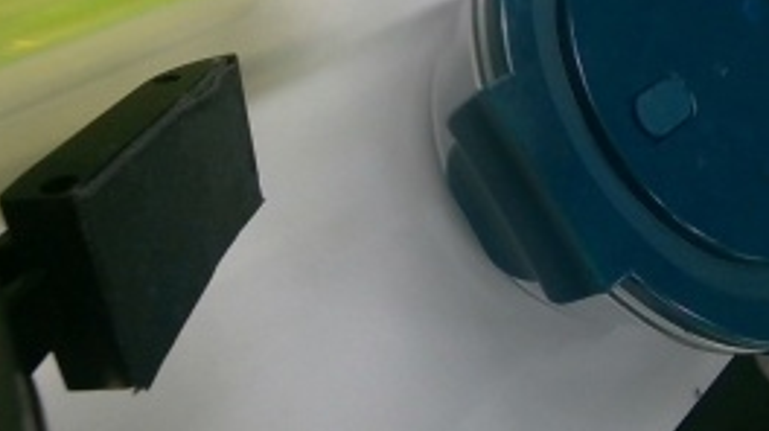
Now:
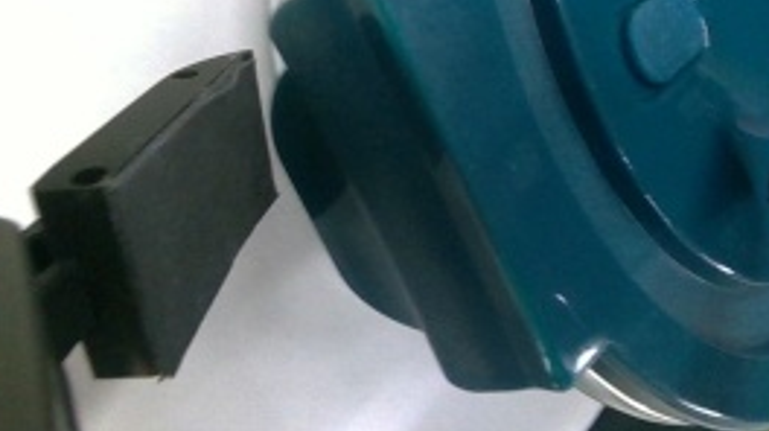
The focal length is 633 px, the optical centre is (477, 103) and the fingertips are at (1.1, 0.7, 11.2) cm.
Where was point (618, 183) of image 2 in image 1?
[636, 192]
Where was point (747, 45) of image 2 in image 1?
[729, 110]
